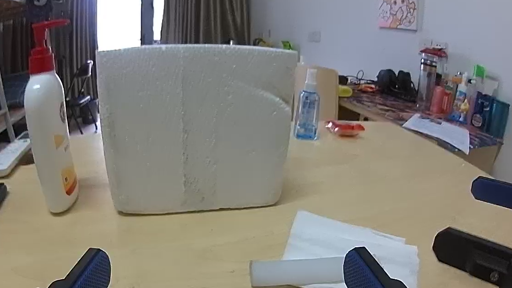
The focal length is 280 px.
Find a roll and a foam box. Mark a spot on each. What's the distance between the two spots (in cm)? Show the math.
Roll: pixel (294, 271), depth ≈ 19.9 cm
Foam box: pixel (194, 127), depth ≈ 24.5 cm
Gap in the image plane ≈ 13.9 cm
Depth gap = 24.5 - 19.9 = 4.6 cm
Total distance = √(gap in the image plane² + depth gap²) = √(13.9² + 4.6²) = 14.6 cm
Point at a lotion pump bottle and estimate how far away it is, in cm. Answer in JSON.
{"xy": [50, 122], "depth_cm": 23.2}
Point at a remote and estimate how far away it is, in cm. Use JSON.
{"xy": [7, 160], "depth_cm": 34.2}
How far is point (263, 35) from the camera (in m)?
3.02
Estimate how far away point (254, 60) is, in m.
0.23
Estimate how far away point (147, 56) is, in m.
0.21
